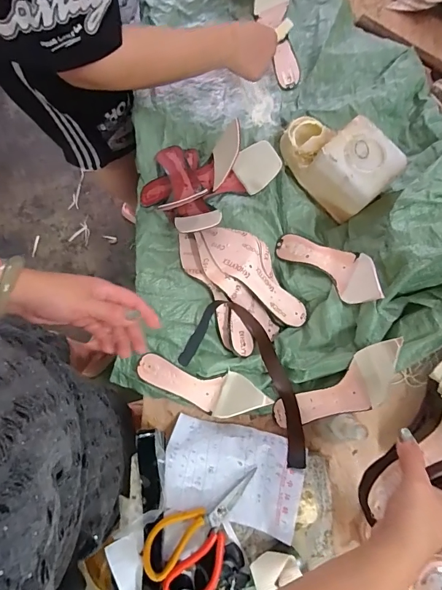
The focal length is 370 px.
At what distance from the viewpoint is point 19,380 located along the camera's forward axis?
295 millimetres

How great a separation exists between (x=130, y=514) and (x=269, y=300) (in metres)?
0.386

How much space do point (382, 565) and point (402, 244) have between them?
365mm

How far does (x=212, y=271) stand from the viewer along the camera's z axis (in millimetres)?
605

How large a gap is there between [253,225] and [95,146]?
0.462 m

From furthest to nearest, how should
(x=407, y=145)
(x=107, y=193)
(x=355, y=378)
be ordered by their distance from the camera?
(x=107, y=193), (x=407, y=145), (x=355, y=378)

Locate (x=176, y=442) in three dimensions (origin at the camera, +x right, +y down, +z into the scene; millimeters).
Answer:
(-70, 230, 582)

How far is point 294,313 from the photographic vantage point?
0.633 m

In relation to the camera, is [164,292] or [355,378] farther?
[164,292]

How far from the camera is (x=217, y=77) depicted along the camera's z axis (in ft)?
2.456

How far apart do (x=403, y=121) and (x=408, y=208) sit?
305 millimetres

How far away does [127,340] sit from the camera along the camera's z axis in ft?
1.446

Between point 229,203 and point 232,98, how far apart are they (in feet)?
0.711

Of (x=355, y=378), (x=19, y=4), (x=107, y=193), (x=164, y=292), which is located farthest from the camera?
(x=107, y=193)

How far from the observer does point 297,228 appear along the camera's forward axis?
68.3 centimetres

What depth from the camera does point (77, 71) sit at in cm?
49.1

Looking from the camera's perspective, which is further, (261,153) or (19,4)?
(261,153)

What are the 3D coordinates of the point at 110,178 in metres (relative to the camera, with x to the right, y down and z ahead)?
(-0.433, -0.457, 1.462)

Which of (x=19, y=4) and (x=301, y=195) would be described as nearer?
(x=19, y=4)

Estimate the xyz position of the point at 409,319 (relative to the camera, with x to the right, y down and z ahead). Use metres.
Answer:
(0.279, 0.037, 0.551)

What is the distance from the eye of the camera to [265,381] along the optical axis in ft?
2.018

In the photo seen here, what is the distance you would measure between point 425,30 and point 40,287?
90.0 centimetres

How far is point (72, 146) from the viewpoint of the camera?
0.894 meters
